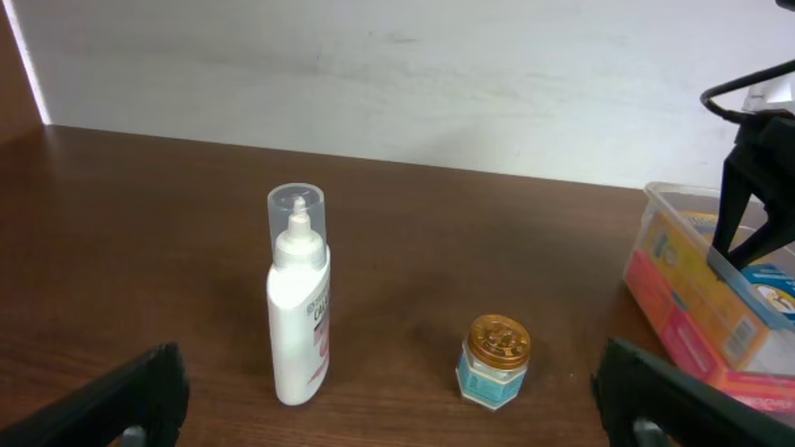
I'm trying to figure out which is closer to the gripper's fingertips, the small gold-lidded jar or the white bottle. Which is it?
The white bottle.
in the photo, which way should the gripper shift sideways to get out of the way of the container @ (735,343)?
Left.
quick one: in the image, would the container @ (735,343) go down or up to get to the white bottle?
Up.
